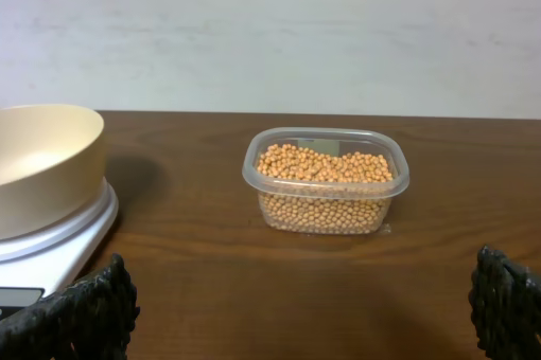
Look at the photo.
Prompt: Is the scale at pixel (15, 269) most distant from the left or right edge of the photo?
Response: right

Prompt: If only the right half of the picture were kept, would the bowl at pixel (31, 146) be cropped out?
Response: yes

